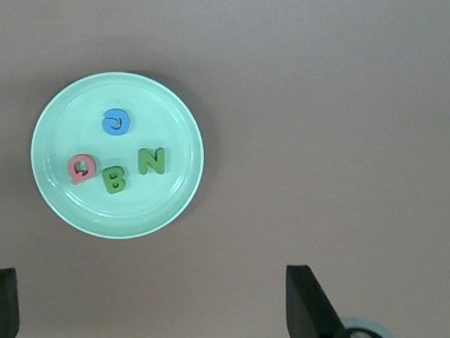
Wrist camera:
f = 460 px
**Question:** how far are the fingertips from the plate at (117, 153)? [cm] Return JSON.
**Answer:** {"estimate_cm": 38.9}

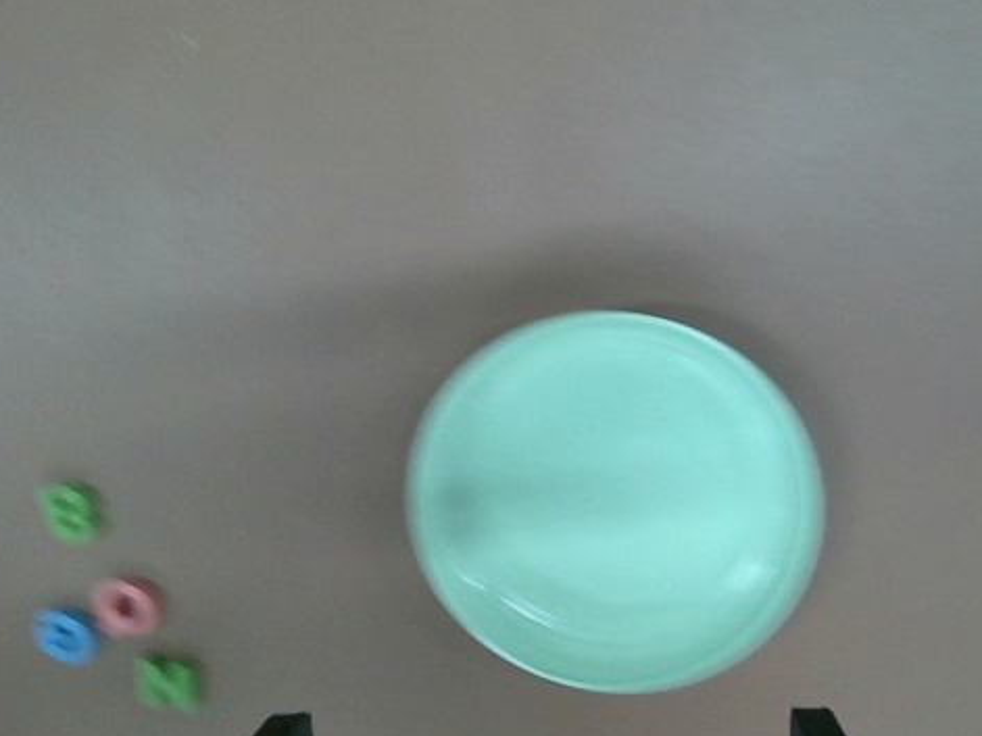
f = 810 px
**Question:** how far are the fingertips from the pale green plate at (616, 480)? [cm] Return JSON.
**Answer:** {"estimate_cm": 25.4}

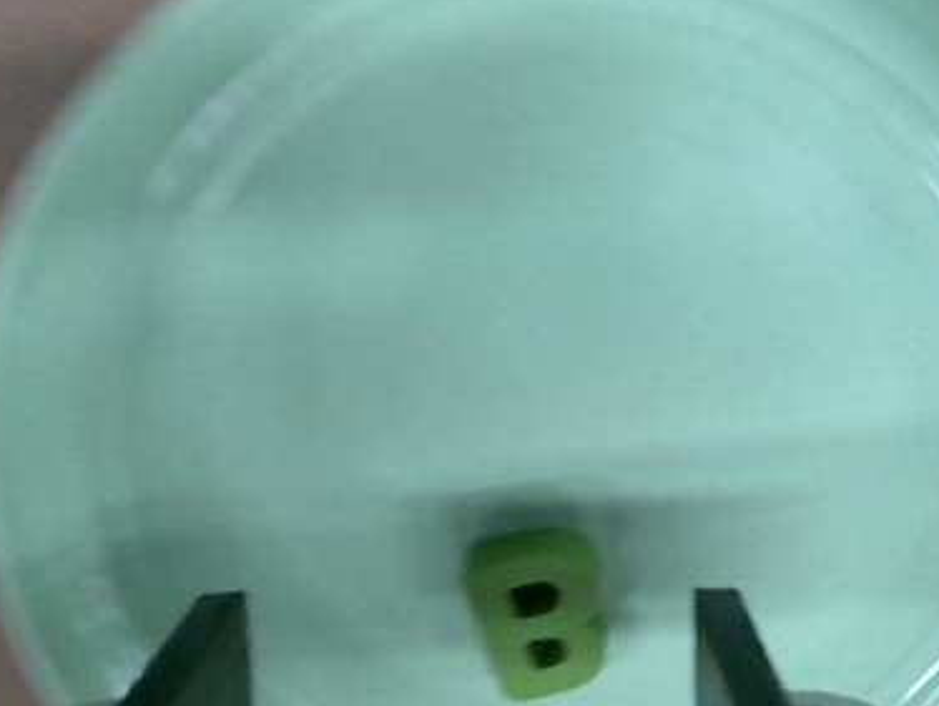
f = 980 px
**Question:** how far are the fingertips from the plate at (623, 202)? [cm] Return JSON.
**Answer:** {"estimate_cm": 7.6}

